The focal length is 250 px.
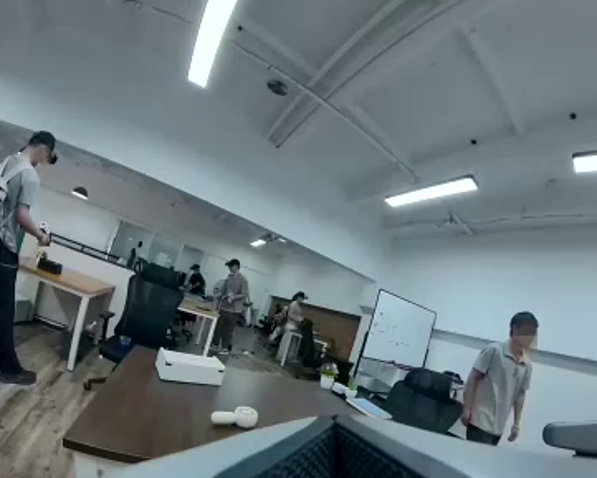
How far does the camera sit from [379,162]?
352.7 cm

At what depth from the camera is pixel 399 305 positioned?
3.082m

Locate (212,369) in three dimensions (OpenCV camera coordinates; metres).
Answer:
(-0.361, 0.509, 0.899)

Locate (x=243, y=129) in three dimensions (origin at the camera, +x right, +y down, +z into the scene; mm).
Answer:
(-828, -1655, 3774)

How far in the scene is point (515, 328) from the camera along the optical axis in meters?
1.280

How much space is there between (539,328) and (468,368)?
3.539 ft

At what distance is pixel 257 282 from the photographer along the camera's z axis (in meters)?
6.459

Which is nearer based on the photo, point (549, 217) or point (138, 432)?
point (138, 432)

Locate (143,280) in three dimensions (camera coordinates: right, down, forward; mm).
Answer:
(-1455, 329, 2163)

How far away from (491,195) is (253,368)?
14.379 ft

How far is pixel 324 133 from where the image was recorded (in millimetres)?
3455

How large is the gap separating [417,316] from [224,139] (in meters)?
3.770

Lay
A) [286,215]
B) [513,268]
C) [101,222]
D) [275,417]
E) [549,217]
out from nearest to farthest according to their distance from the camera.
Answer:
[275,417] < [549,217] < [513,268] < [286,215] < [101,222]

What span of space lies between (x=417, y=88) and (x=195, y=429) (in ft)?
10.139

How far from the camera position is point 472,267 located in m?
3.185

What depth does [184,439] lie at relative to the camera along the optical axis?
1.523 ft

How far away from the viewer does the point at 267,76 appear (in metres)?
2.975

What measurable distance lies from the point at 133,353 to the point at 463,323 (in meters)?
3.693

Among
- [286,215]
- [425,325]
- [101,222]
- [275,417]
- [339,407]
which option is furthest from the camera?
[101,222]

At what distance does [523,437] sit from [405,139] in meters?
3.870

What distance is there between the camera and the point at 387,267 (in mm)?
4689

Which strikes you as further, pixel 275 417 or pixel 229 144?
pixel 229 144

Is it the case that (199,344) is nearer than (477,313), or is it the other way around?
(477,313)
